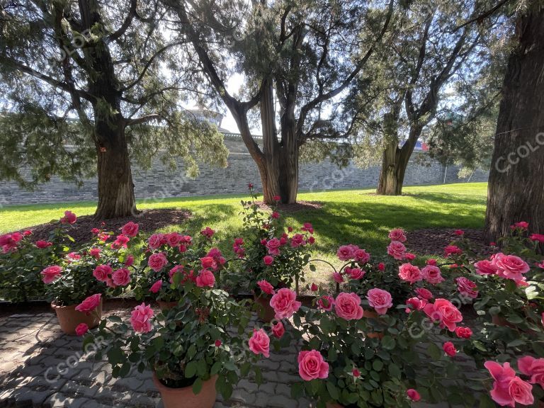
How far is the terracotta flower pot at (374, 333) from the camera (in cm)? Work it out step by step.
Endpoints: (368, 309), (374, 338)
Actual size ≈ 24.7 cm
Size in the image = √((374 - 368)² + (338 - 309)²) = 30 px
Focal length ≈ 250 px
Distance from the camera = focal length · actual size / size in the image = 250 · 24.7 / 30 = 205.8 cm
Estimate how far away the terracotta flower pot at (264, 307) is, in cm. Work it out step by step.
Endpoints: (262, 295), (267, 323)
Actual size ≈ 27.1 cm
Size in the image = √((267 - 262)² + (323 - 295)²) = 28 px
Distance from the camera = focal length · actual size / size in the image = 250 · 27.1 / 28 = 242.0 cm
